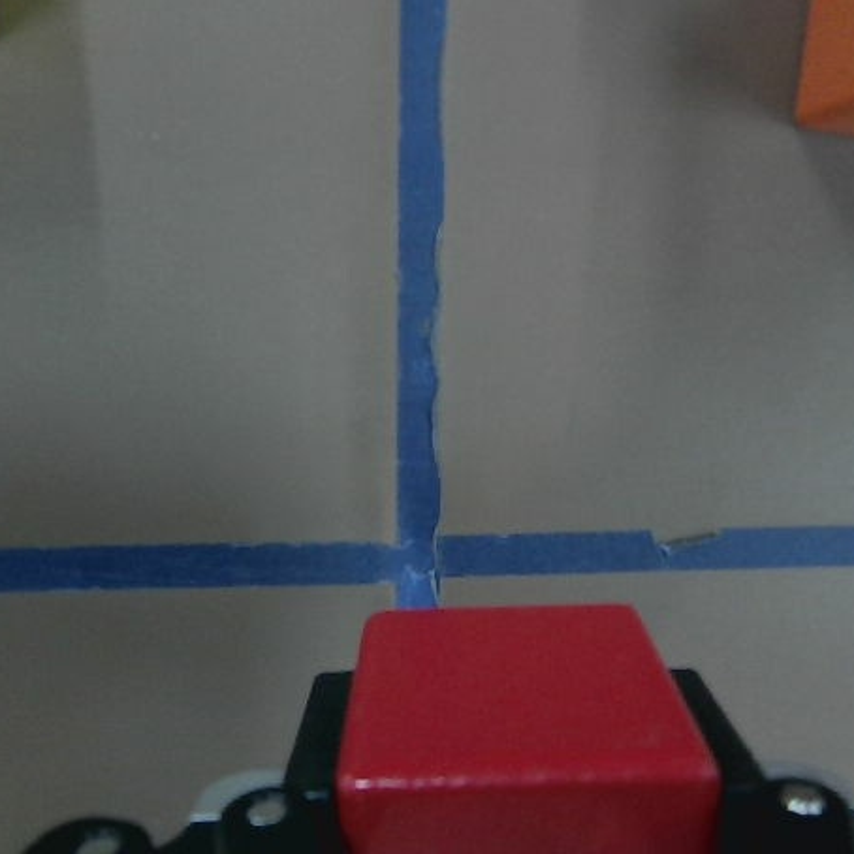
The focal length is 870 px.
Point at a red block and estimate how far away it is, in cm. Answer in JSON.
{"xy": [533, 730], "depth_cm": 11.8}
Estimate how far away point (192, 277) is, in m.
0.185
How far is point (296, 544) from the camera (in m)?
0.194
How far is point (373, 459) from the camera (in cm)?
19.4
